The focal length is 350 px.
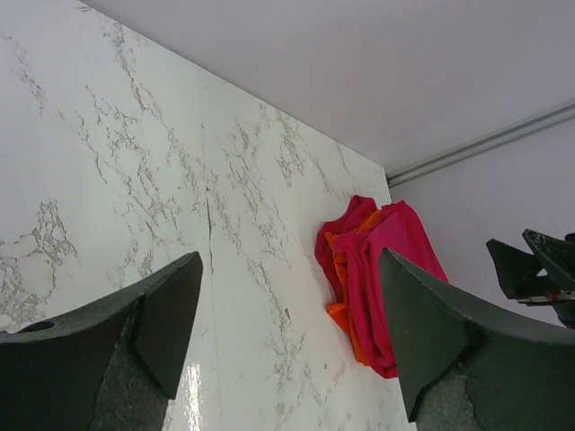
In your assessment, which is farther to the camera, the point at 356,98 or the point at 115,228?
the point at 356,98

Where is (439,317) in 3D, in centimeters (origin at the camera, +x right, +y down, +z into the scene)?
(3.7, 2.5, 8.7)

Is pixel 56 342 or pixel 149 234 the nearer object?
pixel 56 342

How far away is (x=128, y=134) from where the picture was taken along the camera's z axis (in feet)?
1.139

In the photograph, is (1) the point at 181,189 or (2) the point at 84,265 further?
(1) the point at 181,189

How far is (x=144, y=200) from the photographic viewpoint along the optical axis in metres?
0.338

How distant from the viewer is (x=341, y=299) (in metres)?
0.527

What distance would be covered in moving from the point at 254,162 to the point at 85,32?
0.232 metres

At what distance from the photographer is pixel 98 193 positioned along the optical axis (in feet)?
1.007

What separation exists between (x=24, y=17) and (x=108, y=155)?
13.4 centimetres

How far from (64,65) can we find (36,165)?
10.6 cm

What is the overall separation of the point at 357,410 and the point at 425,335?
460mm

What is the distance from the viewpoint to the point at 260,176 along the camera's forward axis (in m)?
0.484

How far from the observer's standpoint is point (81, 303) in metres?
0.271

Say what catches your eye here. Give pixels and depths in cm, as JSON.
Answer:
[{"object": "orange t-shirt", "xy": [340, 314], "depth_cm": 50.7}]

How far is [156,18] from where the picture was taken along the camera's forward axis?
38.4cm

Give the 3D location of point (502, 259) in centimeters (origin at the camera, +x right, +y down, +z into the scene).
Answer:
(27.5, 5.5, 45.7)

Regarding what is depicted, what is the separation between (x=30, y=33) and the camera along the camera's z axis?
304 mm
